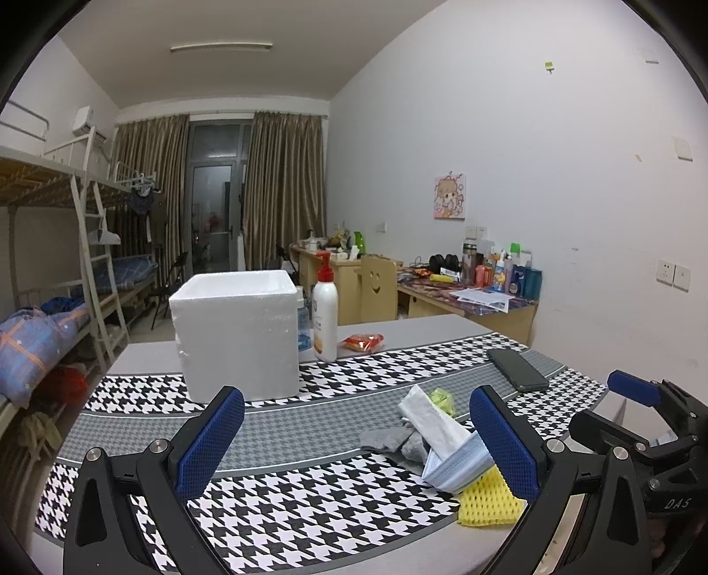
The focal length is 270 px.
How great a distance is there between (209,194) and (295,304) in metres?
3.905

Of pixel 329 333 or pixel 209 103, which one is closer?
pixel 329 333

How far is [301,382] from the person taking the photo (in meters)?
0.425

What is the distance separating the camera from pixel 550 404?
350mm

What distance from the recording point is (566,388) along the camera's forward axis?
1.282ft

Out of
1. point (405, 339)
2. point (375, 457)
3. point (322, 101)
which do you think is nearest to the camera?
point (375, 457)

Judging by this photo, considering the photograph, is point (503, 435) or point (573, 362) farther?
point (573, 362)

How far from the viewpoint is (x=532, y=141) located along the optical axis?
988mm

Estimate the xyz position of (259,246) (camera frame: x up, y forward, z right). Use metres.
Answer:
(0.855, 3.570, -1.354)

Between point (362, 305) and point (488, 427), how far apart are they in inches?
59.25

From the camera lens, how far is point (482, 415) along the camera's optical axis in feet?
0.308

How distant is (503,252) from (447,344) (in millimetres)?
940

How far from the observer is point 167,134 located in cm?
252.1

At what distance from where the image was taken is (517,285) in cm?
116.2

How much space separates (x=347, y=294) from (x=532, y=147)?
1.599 m

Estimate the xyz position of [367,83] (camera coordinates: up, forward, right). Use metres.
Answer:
(2.609, 2.370, 0.129)

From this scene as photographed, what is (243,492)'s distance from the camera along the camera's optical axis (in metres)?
0.209

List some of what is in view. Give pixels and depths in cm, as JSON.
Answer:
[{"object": "bench", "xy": [283, 420], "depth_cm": 32.8}]
